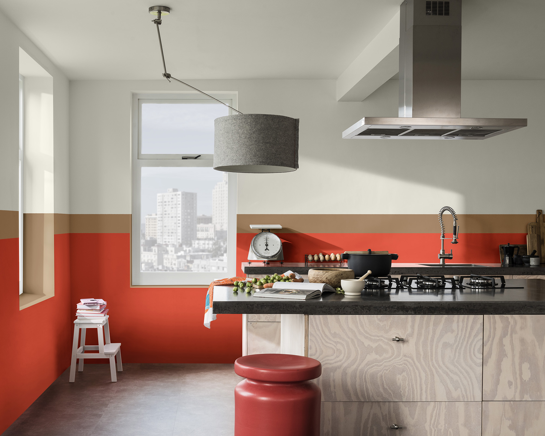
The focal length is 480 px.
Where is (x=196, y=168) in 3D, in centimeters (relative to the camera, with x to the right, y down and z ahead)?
(-75, -49, 479)

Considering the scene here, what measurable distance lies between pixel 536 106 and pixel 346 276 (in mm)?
3383

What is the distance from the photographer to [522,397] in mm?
2225

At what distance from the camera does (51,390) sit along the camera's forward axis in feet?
12.8

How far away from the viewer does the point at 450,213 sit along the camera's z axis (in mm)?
4684

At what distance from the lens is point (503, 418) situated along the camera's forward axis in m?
2.22

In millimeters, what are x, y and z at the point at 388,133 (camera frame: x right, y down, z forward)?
(736, -534, 3055)

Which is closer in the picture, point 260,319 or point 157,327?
point 260,319

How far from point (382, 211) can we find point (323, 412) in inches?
108

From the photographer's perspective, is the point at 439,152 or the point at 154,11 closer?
the point at 154,11

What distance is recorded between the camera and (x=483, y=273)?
3.97 m

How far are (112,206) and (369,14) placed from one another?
2.88 metres

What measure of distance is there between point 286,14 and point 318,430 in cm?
253

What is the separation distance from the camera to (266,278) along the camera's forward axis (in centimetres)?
255

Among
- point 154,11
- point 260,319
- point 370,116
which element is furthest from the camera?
point 370,116

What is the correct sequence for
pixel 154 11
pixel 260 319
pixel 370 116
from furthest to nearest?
pixel 370 116
pixel 260 319
pixel 154 11

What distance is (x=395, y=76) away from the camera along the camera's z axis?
4.46 metres

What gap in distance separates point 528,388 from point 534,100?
3.40 meters

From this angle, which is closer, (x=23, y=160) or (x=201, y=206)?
(x=23, y=160)

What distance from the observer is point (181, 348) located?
4.64 metres

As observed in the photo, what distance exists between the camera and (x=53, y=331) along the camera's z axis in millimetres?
4094

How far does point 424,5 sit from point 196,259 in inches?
120

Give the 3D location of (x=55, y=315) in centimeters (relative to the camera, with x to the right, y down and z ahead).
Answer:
(-187, 84, 415)
